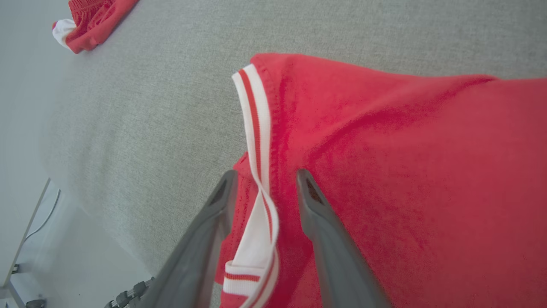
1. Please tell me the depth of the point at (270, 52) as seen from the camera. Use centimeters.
around 16.9 centimeters
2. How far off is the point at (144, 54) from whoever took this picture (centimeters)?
around 24.3 centimeters
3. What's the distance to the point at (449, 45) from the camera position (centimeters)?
around 12.0 centimeters
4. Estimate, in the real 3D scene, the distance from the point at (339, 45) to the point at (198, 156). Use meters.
around 0.138 meters
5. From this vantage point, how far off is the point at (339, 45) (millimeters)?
around 146 millimeters
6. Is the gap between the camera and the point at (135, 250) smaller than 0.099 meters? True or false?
false
